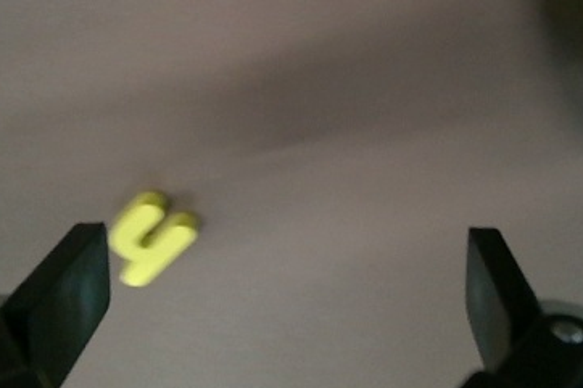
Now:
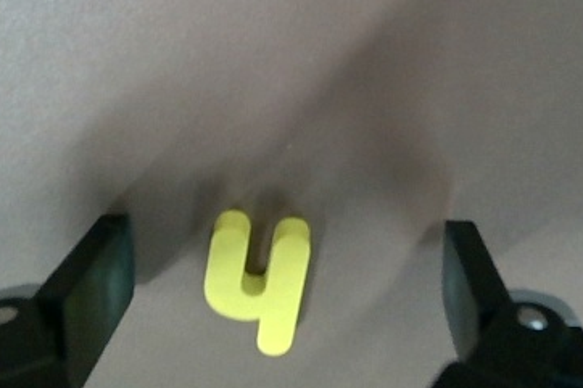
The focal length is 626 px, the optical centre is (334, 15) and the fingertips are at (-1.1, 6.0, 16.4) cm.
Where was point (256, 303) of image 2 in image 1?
[140, 253]
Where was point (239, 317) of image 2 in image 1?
[125, 257]
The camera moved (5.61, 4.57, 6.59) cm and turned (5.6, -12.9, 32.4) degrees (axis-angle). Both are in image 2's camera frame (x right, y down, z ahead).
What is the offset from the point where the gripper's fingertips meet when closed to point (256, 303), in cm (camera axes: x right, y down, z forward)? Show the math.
In image 1: (140, 253)
Lens distortion: small
Without the rotation = (140, 253) rotated by (-5.6, 12.9, -32.4) degrees = (451, 349)
Shift in x = 451 − 256 = 195 px
Pixels from centre = 451 − 334 = 117 px
Depth = (focal length × move right − pixels from centre × move ahead) / shift = (626 × 5.61 − 117 × 6.59) / 195 = (3511.86 − 771.03) / 195 = 2740.83 / 195 = 14.1 cm
Right of the camera = (x − centre x) × depth / focal length = (256 − 334) × 14.1 / 626 = -1.8 cm
Down from the camera = (y − centre y) × depth / focal length = (303 − 15) × 14.1 / 626 = 6.5 cm
Offset = (right, down, depth) − fingertips = (-1.8, 6.5, 14.1) − (-1.1, 6.0, 16.4) = (-0.7, 0.5, -2.3) cm
Between the fingers? yes
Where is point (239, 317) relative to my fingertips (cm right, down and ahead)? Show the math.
In image 1: (125, 257)
Lens distortion: small
Without the rotation = (125, 257) rotated by (-5.6, 12.9, -32.4) degrees = (440, 360)
Shift in x = 440 − 239 = 201 px
Pixels from centre = 440 − 334 = 106 px
Depth = (focal length × move right − pixels from centre × move ahead) / shift = (626 × 5.61 − 106 × 6.59) / 201 = (3511.86 − 698.54) / 201 = 2813.32 / 201 = 14.0 cm
Right of the camera = (x − centre x) × depth / focal length = (239 − 334) × 14.0 / 626 = -2.1 cm
Down from the camera = (y − centre y) × depth / focal length = (317 − 15) × 14.0 / 626 = 6.8 cm
Offset = (right, down, depth) − fingertips = (-2.1, 6.8, 14.0) − (-1.1, 6.0, 16.4) = (-1.0, 0.8, -2.4) cm
Between the fingers? yes
